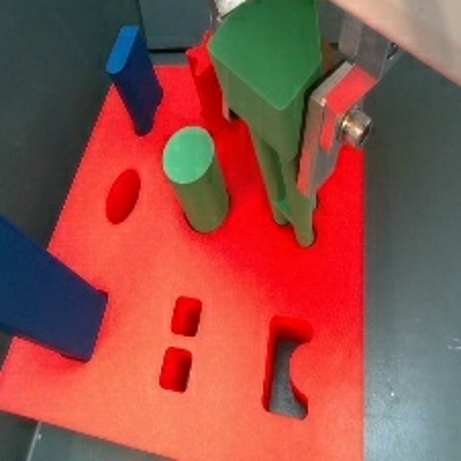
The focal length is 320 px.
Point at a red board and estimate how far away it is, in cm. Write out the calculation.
Pixel: (180, 368)
Endpoints: (57, 228), (361, 316)
Apparent span = √((361 - 57)² + (316 - 228)²) = 316 px
Physical span ≈ 22.4 cm
Depth = focal length · physical span / apparent span = 320 · 22.4 / 316 = 22.7 cm
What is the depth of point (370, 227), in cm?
26.9
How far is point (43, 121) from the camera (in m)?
0.26
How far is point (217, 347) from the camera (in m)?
0.20
